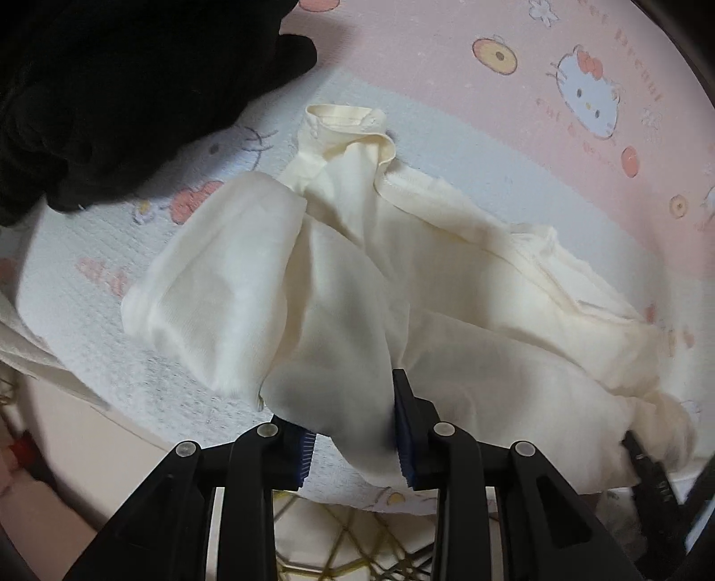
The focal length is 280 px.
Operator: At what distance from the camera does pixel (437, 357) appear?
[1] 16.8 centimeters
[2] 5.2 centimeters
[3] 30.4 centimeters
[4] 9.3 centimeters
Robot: [1]
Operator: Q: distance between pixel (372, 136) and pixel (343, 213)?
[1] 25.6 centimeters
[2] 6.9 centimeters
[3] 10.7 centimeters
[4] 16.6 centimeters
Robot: [2]
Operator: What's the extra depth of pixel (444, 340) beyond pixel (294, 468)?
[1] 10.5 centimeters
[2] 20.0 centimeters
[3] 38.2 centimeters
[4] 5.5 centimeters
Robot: [1]
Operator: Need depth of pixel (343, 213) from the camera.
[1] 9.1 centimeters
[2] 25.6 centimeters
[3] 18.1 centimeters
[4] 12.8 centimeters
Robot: [3]
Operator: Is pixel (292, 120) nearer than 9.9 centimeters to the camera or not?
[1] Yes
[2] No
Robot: [2]
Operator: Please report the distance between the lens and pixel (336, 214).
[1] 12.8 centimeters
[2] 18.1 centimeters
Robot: [2]
